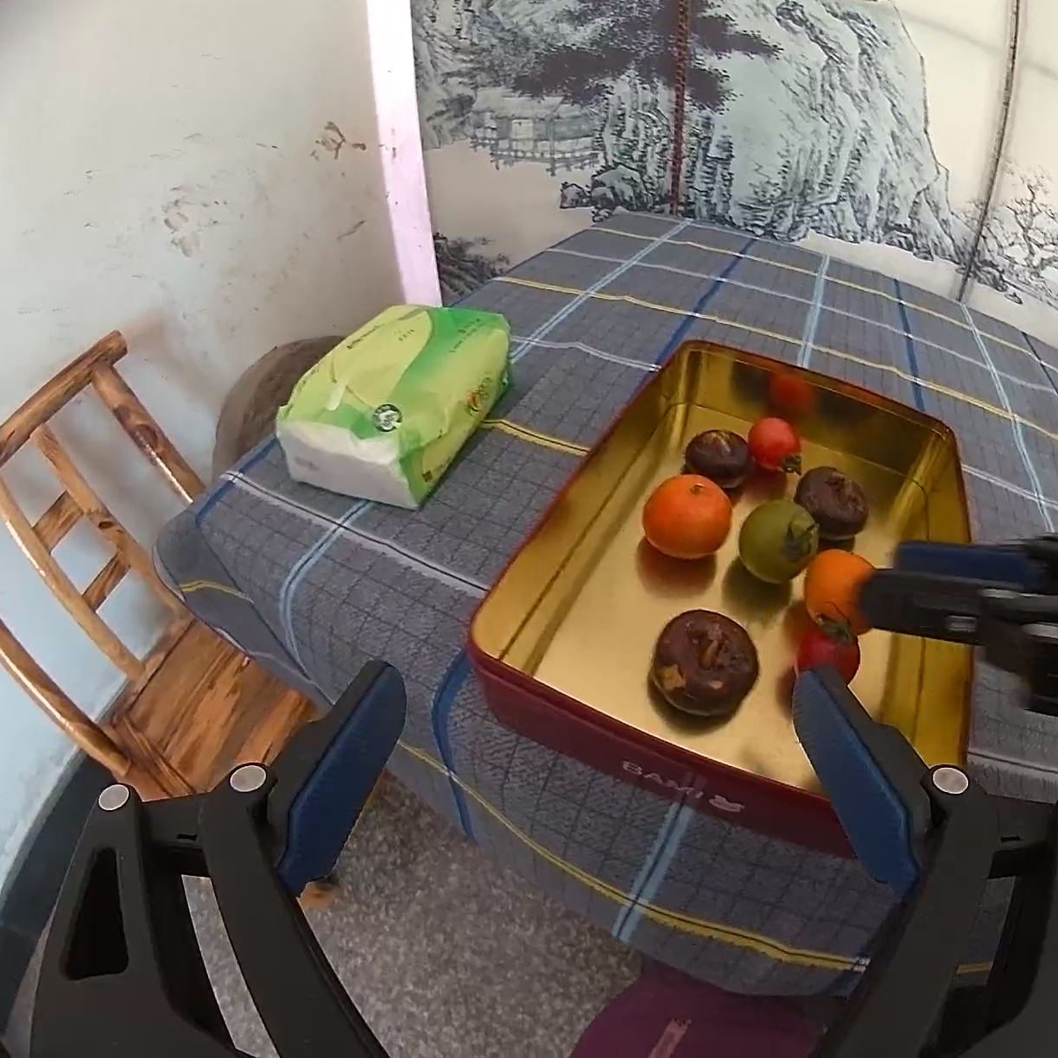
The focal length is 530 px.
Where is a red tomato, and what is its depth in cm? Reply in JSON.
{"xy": [775, 447], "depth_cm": 27.9}
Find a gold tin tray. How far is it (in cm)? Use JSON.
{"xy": [573, 619], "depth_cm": 22.9}
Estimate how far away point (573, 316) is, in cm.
43.5
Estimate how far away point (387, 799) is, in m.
0.712
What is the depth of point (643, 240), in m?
0.600
